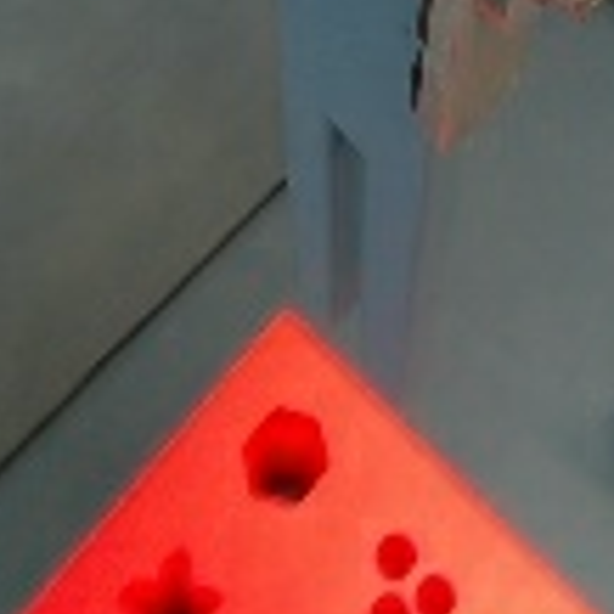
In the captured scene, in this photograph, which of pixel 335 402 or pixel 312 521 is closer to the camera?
pixel 312 521

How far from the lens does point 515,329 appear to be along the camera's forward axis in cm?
49.2

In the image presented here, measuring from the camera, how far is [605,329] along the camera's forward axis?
0.494 metres

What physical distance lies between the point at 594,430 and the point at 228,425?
0.639 ft

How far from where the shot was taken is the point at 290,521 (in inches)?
15.06

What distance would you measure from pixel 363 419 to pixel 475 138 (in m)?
0.208

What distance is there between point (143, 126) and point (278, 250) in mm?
94

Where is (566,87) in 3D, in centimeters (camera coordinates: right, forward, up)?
(17.2, 57.7, 10.9)

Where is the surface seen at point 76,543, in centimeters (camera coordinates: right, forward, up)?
(-10.9, 42.7, -8.3)

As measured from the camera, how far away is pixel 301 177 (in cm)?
20.1

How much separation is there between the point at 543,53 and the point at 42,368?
0.361 metres

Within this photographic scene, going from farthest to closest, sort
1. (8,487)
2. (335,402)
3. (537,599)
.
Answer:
(8,487) > (335,402) > (537,599)

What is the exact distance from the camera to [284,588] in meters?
0.370

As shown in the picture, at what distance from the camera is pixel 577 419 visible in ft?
1.536

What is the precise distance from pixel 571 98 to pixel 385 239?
428 mm

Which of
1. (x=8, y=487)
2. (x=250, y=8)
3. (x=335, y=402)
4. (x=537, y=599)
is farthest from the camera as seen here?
(x=250, y=8)

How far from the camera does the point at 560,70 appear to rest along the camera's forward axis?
0.584 metres

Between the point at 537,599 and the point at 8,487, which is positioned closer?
the point at 537,599

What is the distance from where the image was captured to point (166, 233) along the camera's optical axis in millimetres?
481

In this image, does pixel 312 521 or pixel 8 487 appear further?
pixel 8 487

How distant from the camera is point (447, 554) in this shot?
1.244ft

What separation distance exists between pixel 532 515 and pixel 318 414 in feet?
0.390

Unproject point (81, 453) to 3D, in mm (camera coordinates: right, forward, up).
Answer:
(-112, 447, -54)
